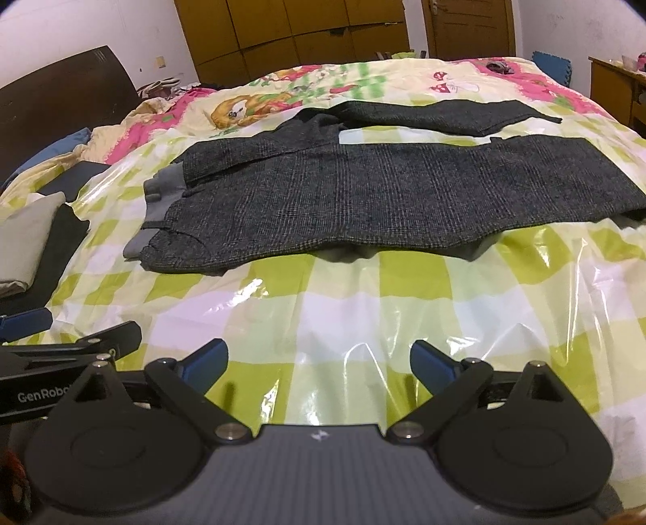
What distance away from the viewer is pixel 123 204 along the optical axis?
1.414 ft

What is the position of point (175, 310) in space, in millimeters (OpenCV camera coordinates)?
(-126, 30, 234)

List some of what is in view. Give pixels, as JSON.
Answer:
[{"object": "folded grey cloth", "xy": [24, 238]}]

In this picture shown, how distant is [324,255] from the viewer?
25.3 cm

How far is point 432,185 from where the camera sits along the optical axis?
30.2 centimetres

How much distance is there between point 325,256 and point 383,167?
15.8 centimetres

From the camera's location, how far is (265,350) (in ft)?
0.634

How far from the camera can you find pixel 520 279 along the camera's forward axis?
0.190 m

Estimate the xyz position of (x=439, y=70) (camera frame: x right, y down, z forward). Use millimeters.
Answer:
(390, -695, 791)

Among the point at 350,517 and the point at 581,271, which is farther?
the point at 581,271

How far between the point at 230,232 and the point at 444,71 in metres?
0.948

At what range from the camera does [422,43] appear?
6.623 ft

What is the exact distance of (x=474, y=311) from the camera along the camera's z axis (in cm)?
18.5

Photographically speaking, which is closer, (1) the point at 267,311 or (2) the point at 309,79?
(1) the point at 267,311

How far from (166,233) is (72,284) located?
0.176m

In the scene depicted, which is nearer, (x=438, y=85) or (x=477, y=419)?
(x=477, y=419)

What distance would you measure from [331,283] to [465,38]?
3.035 meters

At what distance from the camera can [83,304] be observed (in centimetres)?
27.6
